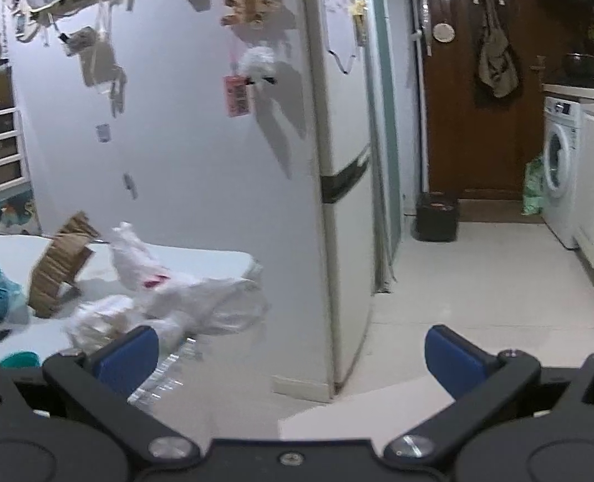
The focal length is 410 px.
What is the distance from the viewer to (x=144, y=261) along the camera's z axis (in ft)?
1.242

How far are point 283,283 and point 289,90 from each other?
519mm

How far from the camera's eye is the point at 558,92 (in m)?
2.041

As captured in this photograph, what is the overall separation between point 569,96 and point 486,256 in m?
1.061

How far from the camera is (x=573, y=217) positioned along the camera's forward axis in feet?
6.291

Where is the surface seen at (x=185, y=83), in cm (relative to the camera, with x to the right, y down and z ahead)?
(-29.7, -41.7, 101.8)

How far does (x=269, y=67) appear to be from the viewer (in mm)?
873

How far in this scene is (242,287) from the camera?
344mm

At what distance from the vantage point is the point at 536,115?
2.508 m

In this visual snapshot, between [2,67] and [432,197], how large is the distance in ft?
7.771

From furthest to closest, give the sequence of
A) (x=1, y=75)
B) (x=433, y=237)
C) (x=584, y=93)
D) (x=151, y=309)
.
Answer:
(x=433, y=237) → (x=584, y=93) → (x=1, y=75) → (x=151, y=309)

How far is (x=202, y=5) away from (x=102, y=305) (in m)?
0.899

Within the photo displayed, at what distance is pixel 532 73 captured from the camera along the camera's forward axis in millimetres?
2415

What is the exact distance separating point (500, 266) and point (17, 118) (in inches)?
91.53

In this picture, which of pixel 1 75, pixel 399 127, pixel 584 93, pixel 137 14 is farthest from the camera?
pixel 399 127

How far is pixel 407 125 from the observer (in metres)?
2.610

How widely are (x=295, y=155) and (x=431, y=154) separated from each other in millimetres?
2145

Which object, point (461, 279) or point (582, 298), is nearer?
point (582, 298)

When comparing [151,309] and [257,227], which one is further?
[257,227]

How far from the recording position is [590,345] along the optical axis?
1.265 meters

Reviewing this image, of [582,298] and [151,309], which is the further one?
[582,298]

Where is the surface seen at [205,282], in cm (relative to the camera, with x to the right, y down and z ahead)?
(-7.6, 3.4, 33.6)

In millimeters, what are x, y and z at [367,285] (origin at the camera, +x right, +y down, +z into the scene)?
(273, 170, 1571)
